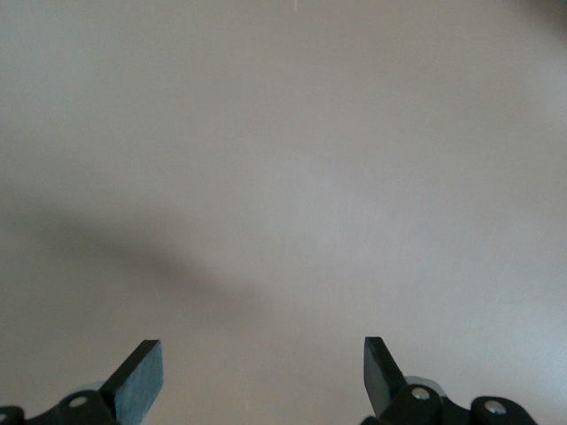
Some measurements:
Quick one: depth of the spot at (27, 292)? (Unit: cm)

29.3

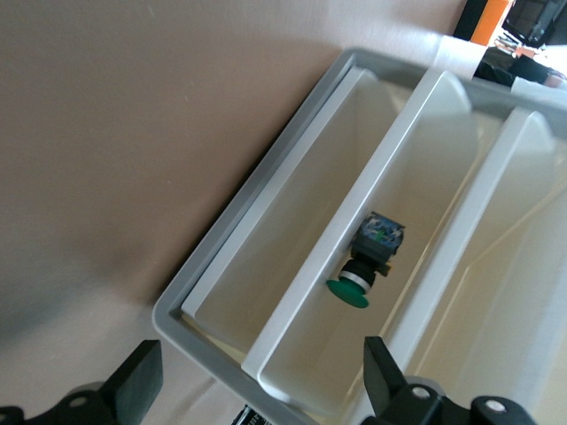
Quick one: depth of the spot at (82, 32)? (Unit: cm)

12.9

